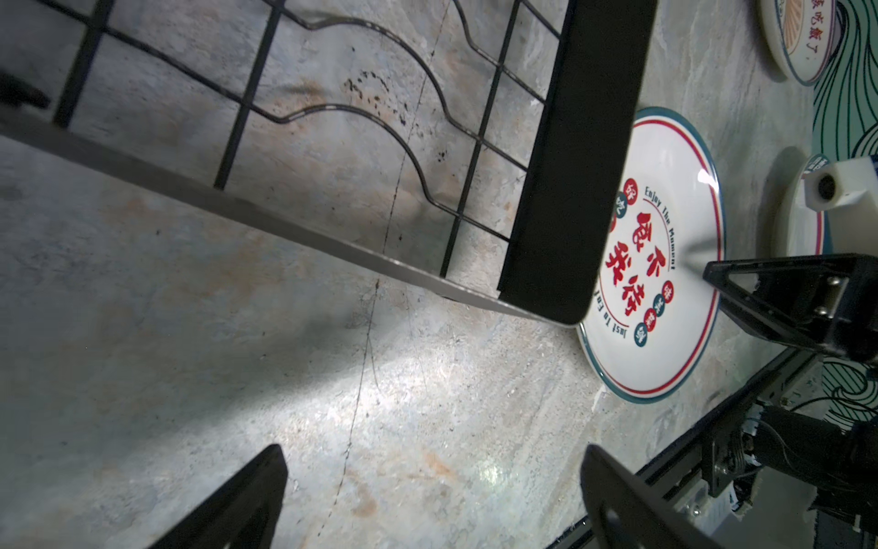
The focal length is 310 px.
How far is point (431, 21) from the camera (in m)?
0.15
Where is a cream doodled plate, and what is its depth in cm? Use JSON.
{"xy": [645, 328], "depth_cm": 25.3}
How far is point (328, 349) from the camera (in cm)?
14.2
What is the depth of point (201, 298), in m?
0.12
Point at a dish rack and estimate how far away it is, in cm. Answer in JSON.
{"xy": [556, 239], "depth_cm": 12.9}
